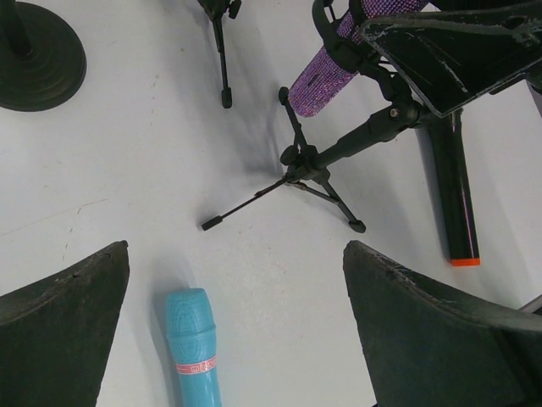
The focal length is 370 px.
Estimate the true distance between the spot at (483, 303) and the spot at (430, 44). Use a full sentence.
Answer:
The actual distance between the spot at (483, 303) and the spot at (430, 44) is close to 18.7 cm.
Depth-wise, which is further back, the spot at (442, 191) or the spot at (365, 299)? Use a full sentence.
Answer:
Between the spot at (442, 191) and the spot at (365, 299), the greater distance from the camera belongs to the spot at (442, 191).
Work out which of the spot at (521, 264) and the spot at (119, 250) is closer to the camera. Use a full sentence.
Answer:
Between the spot at (521, 264) and the spot at (119, 250), the one that comes first in depth is the spot at (119, 250).
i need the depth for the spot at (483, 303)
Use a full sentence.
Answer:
The spot at (483, 303) lies at roughly 8.8 cm from the camera.
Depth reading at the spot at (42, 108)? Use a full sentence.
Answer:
From where the picture was taken, the spot at (42, 108) is about 33.2 cm away.
